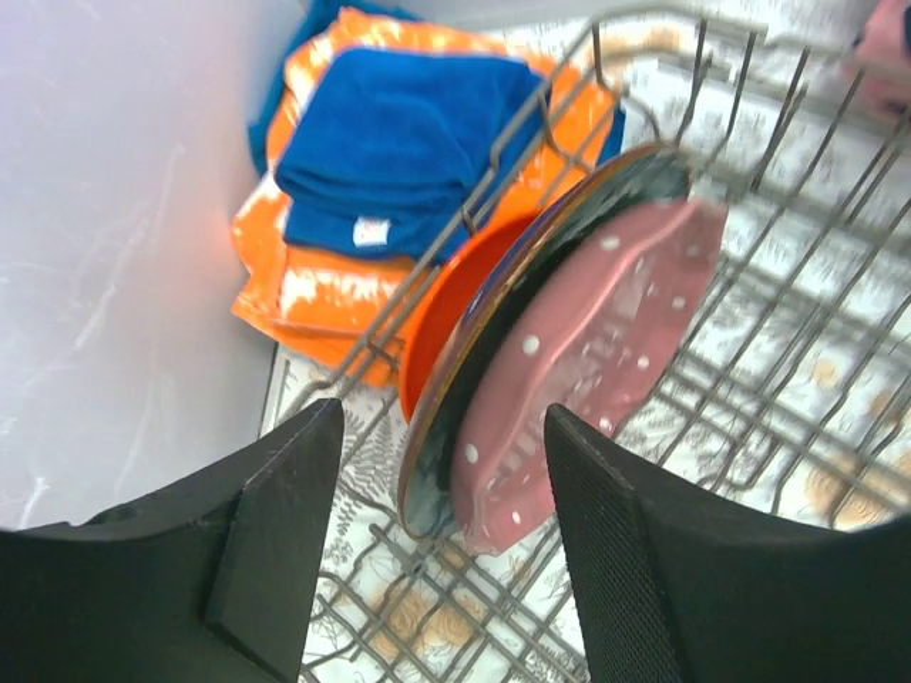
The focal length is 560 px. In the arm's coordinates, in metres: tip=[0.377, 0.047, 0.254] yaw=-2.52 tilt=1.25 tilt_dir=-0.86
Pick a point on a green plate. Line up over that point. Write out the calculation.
Green plate: at (649, 174)
Spot straight below the gripper: (482, 450)
Error right in the image ≈ 0.070 m
Error up in the image ≈ 0.104 m
Image right, in the arm's axes = (cos(yaw), sin(yaw)) = (cos(-2.52), sin(-2.52)) = (-0.813, -0.582)
Image up, in the arm's axes = (-sin(yaw), cos(yaw)) = (0.582, -0.813)
Move = error right * image right + error up * image up = 0.070 * (-0.813, -0.582) + 0.104 * (0.582, -0.813) = (0.004, -0.125) m
New position = tip + move = (0.377, 0.047) + (0.004, -0.125) = (0.381, -0.078) m
Length of the move = sqrt(0.004^2 + (-0.125)^2) = 0.125 m
Already lined up (within 0.02 m)? 0.125 >= 0.02, so no
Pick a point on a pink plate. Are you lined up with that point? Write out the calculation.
Pink plate: at (605, 359)
Spot straight below the gripper: (482, 450)
Error right in the image ≈ 0.048 m
Error up in the image ≈ 0.062 m
Image right, in the arm's axes = (cos(yaw), sin(yaw)) = (cos(-2.52), sin(-2.52)) = (-0.813, -0.582)
Image up, in the arm's axes = (-sin(yaw), cos(yaw)) = (0.582, -0.813)
Move = error right * image right + error up * image up = 0.048 * (-0.813, -0.582) + 0.062 * (0.582, -0.813) = (-0.003, -0.078) m
New position = tip + move = (0.377, 0.047) + (-0.003, -0.078) = (0.374, -0.031) m
Length of the move = sqrt((-0.003)^2 + (-0.078)^2) = 0.078 m
Lined up (within 0.02 m)? 0.078 >= 0.02, so no
